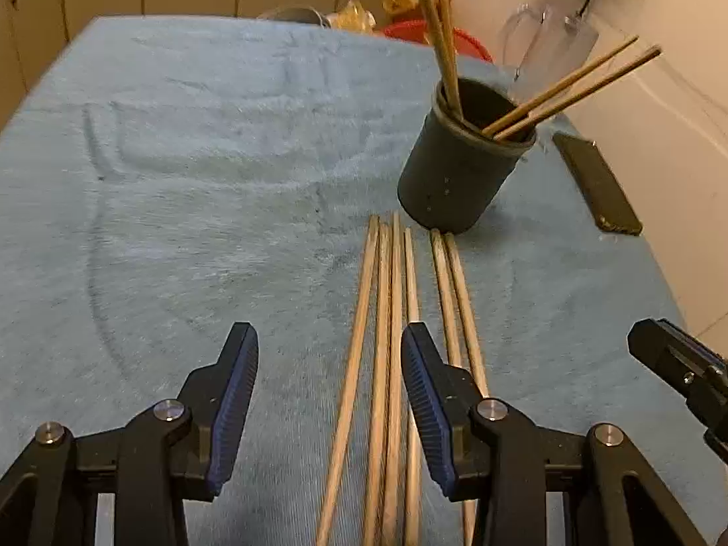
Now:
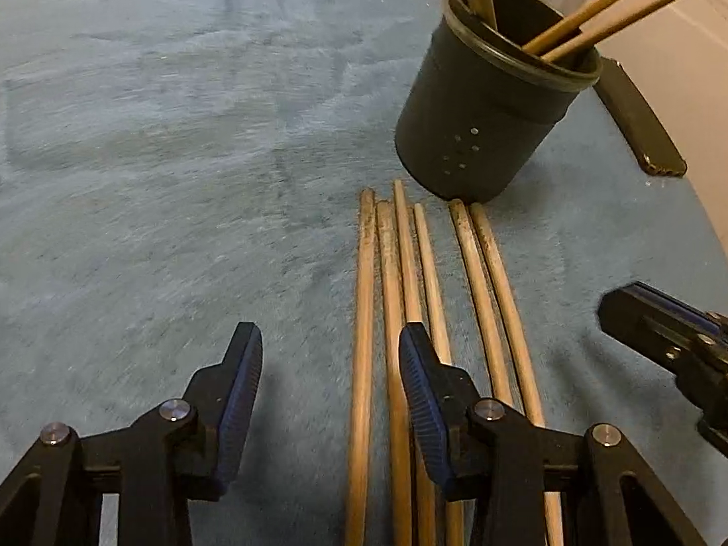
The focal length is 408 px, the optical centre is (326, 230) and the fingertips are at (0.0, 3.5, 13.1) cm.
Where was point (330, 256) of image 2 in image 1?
[346, 253]
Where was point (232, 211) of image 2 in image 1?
[285, 216]
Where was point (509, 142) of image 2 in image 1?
[472, 191]
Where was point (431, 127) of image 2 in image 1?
[420, 178]
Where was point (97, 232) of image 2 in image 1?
[190, 215]
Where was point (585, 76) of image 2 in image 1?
[523, 145]
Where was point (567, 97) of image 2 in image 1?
[511, 161]
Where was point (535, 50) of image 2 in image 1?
[491, 131]
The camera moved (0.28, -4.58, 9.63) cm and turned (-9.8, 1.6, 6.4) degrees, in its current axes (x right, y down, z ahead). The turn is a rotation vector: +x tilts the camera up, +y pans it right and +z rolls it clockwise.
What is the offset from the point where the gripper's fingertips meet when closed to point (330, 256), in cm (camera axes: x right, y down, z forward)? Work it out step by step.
Match in image 1: (346, 253)
Lens distortion: small
Corrected for the turn = (346, 253) rotated by (9.8, -1.6, -6.4) degrees = (333, 181)
Disparity in y = 181 − 256 = -75 px
Pixels from centre = 181 − 230 = -49 px
Depth = (focal length × move down − pixels from centre × move ahead) / disparity = (408 × (-4.58) − (-49) × 9.63) / (-75) = (-1868.64 − (-471.87)) / (-75) = -1396.77 / (-75) = 18.6 cm
Right of the camera = (x − centre x) × depth / focal length = (330 − 326) × 18.6 / 408 = 0.2 cm
Down from the camera = (y − centre y) × depth / focal length = (256 − 230) × 18.6 / 408 = 1.2 cm
From the fingertips = (right, down, depth) − fingertips = (0.2, 1.2, 18.6) − (0.0, 3.5, 13.1) = (0.2, -2.3, 5.5) cm
Between the fingers? no
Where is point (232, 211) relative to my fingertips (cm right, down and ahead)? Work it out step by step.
Match in image 1: (285, 216)
Lens distortion: small
Corrected for the turn = (285, 216) rotated by (9.8, -1.6, -6.4) degrees = (267, 150)
Disparity in y = 150 − 211 = -61 px
Pixels from centre = 150 − 230 = -80 px
Depth = (focal length × move down − pixels from centre × move ahead) / disparity = (408 × (-4.58) − (-80) × 9.63) / (-61) = (-1868.64 − (-770.4)) / (-61) = -1098.24 / (-61) = 18.0 cm
Right of the camera = (x − centre x) × depth / focal length = (232 − 326) × 18.0 / 408 = -4.1 cm
Down from the camera = (y − centre y) × depth / focal length = (211 − 230) × 18.0 / 408 = -0.8 cm
From the fingertips = (right, down, depth) − fingertips = (-4.1, -0.8, 18.0) − (0.0, 3.5, 13.1) = (-4.1, -4.3, 4.9) cm
Between the fingers? no
